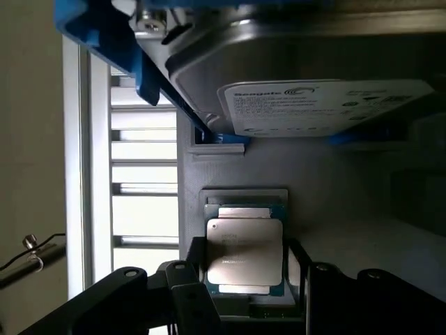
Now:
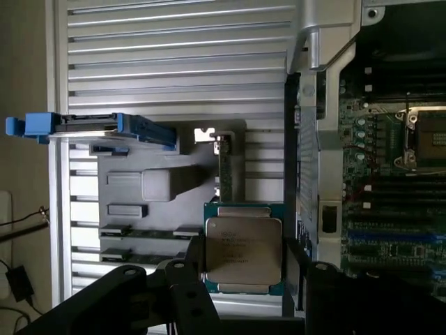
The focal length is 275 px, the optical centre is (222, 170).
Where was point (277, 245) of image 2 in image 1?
on the gripper
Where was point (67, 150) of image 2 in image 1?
[105, 143]
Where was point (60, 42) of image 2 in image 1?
out of view
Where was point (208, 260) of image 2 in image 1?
moved
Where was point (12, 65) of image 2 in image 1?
out of view
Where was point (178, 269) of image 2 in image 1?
on the gripper
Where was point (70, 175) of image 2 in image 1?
[112, 194]
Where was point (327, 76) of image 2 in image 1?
out of view
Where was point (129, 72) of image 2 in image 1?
out of view
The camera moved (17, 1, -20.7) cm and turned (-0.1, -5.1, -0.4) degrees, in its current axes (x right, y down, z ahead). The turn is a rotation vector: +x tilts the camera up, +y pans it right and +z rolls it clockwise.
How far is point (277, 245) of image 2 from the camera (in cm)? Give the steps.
Same point in image 1: it moves with the camera, so can't triangulate
Estimated depth ≈ 13.8 cm
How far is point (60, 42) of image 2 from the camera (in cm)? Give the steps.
Same point in image 1: out of view, so can't triangulate
Estimated depth ≈ 41.0 cm
